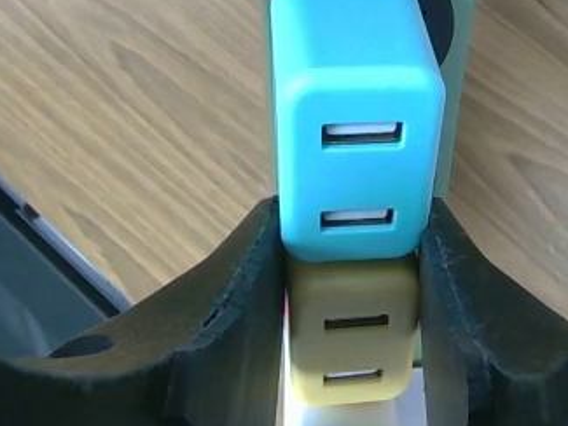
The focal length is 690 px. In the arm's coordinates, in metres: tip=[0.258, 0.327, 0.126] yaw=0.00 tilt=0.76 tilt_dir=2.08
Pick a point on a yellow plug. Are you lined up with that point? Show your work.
Yellow plug: at (352, 311)
Going straight down, the gripper lands at: (483, 125)
Gap right in the picture ≈ 0.010 m (measured in the arm's xy plane; from this camera angle, the point appears left of the landing spot)
Gap up in the picture ≈ -0.010 m
Picture right, in the arm's axes = (cos(yaw), sin(yaw)) = (cos(0.00), sin(0.00)) = (1.000, 0.000)
Picture up, in the arm's axes = (-sin(yaw), cos(yaw)) = (0.000, 1.000)
Move = gap right × picture right + gap up × picture up = 0.010 × (1.000, 0.000) + (-0.010) × (0.000, 1.000) = (0.010, -0.010) m
Target = tip + move = (0.258, 0.327) + (0.010, -0.010) = (0.268, 0.317) m
Distance to move = √(0.010² + (-0.010)²) = 0.014 m
Lined up (within 0.02 m)? 0.014 < 0.02, so yes
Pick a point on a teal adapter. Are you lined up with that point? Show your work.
Teal adapter: at (355, 72)
Going straight down, the gripper lands at: (483, 125)
Gap right in the picture ≈ 0.018 m (measured in the arm's xy plane; from this camera angle, the point appears left of the landing spot)
Gap up in the picture ≈ 0.037 m
Picture right, in the arm's axes = (cos(yaw), sin(yaw)) = (cos(0.00), sin(0.00)) = (1.000, 0.000)
Picture up, in the arm's axes = (-sin(yaw), cos(yaw)) = (0.000, 1.000)
Move = gap right × picture right + gap up × picture up = 0.018 × (1.000, 0.000) + 0.037 × (0.000, 1.000) = (0.018, 0.037) m
Target = tip + move = (0.258, 0.327) + (0.018, 0.037) = (0.276, 0.364) m
Distance to move = √(0.018² + 0.037²) = 0.041 m
Lined up (within 0.02 m)? 0.041 ≥ 0.02, so no
